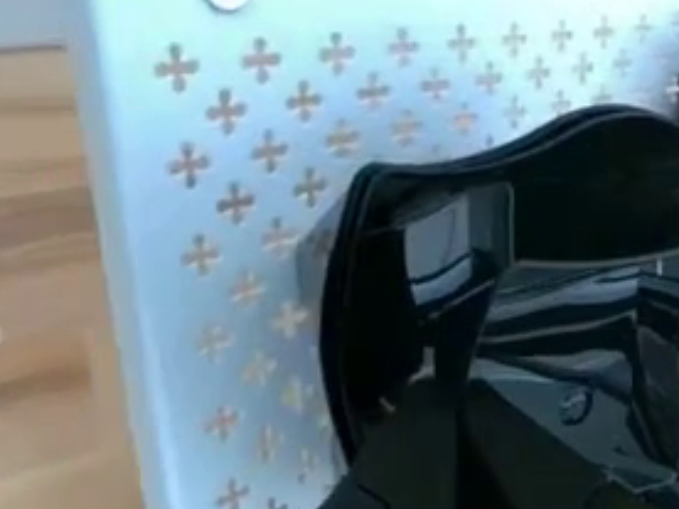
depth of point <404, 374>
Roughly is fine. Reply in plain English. The camera sees point <404, 374> at a depth of 12 cm.
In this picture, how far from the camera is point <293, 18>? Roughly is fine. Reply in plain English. The z-distance from the camera to point <293, 18> is 15 cm.
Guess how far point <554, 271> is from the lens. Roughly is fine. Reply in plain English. The depth of point <554, 271> is 13 cm.
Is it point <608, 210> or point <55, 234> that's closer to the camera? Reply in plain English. Comparing point <608, 210> with point <55, 234>, the nearer to the camera is point <608, 210>.
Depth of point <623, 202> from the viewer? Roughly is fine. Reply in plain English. Point <623, 202> has a depth from the camera of 15 cm.
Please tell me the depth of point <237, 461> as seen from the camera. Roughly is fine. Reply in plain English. Measured from the camera, point <237, 461> is 15 cm away.
